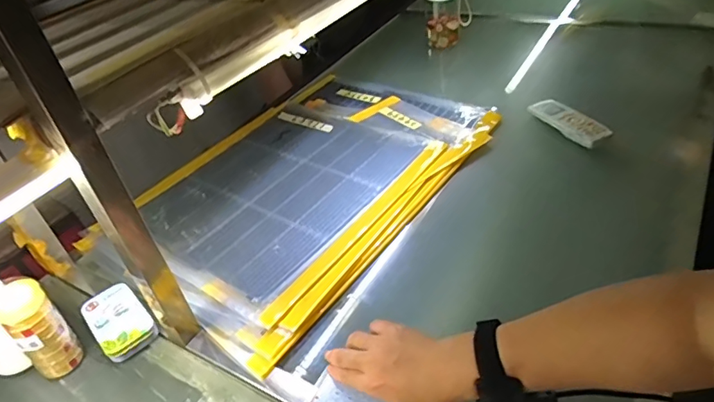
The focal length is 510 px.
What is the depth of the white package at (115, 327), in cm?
64.2
